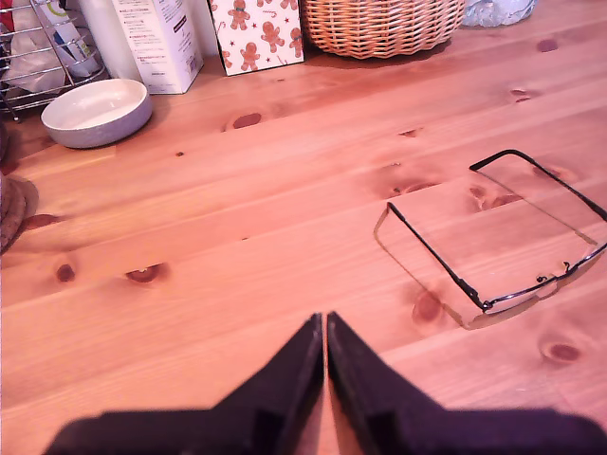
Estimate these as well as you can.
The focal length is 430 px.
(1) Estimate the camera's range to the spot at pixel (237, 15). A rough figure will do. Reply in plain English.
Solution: In this image, the depth of the spot at pixel (237, 15) is roughly 0.48m.
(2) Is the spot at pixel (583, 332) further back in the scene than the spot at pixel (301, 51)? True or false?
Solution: False
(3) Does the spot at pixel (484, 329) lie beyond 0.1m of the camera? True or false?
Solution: True
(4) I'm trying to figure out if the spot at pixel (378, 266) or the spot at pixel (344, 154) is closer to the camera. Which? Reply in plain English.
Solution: Comparing the spot at pixel (378, 266) and the spot at pixel (344, 154), the smaller distance from the camera belongs to the spot at pixel (378, 266).
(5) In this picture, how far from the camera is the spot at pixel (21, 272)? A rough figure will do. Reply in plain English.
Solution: The spot at pixel (21, 272) lies at roughly 0.35m from the camera.
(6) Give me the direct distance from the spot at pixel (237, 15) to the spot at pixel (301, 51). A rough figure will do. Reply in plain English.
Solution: From the spot at pixel (237, 15) to the spot at pixel (301, 51) it is 0.08m.
